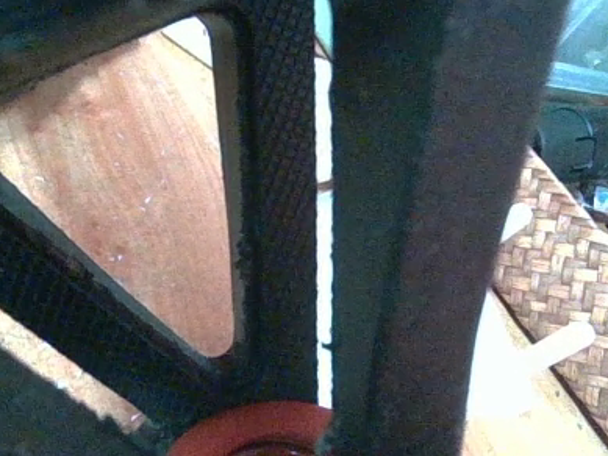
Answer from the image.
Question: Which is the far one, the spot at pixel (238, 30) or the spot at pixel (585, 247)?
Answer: The spot at pixel (585, 247).

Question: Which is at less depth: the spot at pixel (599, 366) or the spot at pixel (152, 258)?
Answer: The spot at pixel (152, 258).

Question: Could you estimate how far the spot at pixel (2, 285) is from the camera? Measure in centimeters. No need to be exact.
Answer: About 7 cm.

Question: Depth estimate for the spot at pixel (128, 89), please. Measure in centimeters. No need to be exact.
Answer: About 36 cm.

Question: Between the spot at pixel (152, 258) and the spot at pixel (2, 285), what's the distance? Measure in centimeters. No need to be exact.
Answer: About 23 cm.

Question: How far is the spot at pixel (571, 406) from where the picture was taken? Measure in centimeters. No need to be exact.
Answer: About 41 cm.

